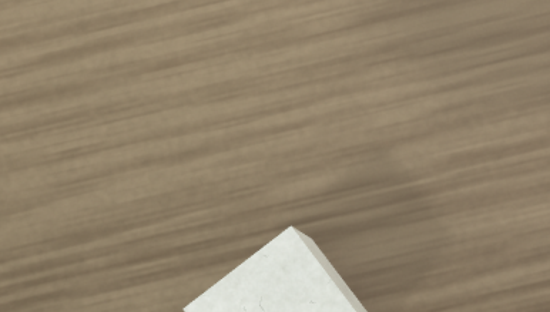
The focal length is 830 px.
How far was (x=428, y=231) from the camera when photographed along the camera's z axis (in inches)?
8.79

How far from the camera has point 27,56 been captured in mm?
256

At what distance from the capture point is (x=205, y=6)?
0.815ft

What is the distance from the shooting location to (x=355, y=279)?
0.225 meters

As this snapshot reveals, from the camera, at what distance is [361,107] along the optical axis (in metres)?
0.234

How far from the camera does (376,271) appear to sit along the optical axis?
22.4 cm

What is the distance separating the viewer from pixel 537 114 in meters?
0.224

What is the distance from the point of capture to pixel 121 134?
24.6cm
